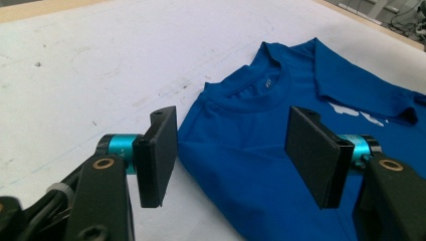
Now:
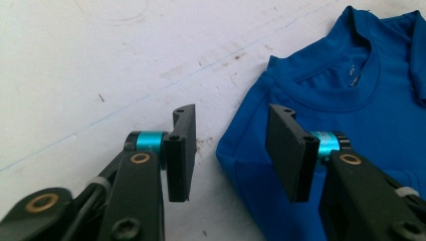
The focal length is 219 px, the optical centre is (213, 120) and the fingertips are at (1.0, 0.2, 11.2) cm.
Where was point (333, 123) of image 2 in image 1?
[253, 119]
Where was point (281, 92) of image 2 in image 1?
[213, 104]
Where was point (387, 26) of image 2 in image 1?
[295, 51]
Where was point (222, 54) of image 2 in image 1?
[174, 86]
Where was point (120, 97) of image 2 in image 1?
[106, 121]
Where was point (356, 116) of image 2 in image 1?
[270, 113]
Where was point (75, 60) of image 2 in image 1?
[75, 103]
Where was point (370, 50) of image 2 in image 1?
[280, 68]
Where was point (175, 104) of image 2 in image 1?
[143, 121]
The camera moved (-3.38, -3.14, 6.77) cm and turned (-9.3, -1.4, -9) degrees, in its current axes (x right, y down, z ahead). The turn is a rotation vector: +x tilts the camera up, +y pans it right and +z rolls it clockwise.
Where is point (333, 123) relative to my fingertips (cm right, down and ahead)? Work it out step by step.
Same point in image 1: (253, 119)
Lens distortion: small
Without the rotation = (253, 119) rotated by (9.3, 1.4, 9) degrees = (262, 90)
Parallax in x = 262 − 333 = -71 px
Pixels from centre = 262 − 213 = 49 px
Depth = (focal length × move right − pixels from centre × move ahead) ÷ parallax = (219 × (-3.38) − 49 × 6.77) ÷ (-71) = (-740.22 − 331.73) ÷ (-71) = -1071.95 ÷ (-71) = 15.1 cm
Right of the camera = (x − centre x) × depth ÷ focal length = (333 − 213) × 15.1 ÷ 219 = 8.3 cm
Down from the camera = (y − centre y) × depth ÷ focal length = (123 − 120) × 15.1 ÷ 219 = 0.2 cm
From the fingertips = (right, down, depth) − fingertips = (8.3, 0.2, 15.1) − (1.0, 0.2, 11.2) = (7.3, 0.0, 3.9) cm
Is that point where the fingertips would close? no
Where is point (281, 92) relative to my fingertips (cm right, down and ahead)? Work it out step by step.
Same point in image 1: (213, 104)
Lens distortion: small
Without the rotation = (213, 104) rotated by (9.3, 1.4, 9) degrees = (224, 68)
Parallax in x = 224 − 281 = -57 px
Pixels from centre = 224 − 213 = 11 px
Depth = (focal length × move right − pixels from centre × move ahead) ÷ parallax = (219 × (-3.38) − 11 × 6.77) ÷ (-57) = (-740.22 − 74.47) ÷ (-57) = -814.69 ÷ (-57) = 14.3 cm
Right of the camera = (x − centre x) × depth ÷ focal length = (281 − 213) × 14.3 ÷ 219 = 4.4 cm
Down from the camera = (y − centre y) × depth ÷ focal length = (92 − 120) × 14.3 ÷ 219 = -1.8 cm
From the fingertips = (right, down, depth) − fingertips = (4.4, -1.8, 14.3) − (1.0, 0.2, 11.2) = (3.4, -2.0, 3.1) cm
Is that point where the fingertips would close? no
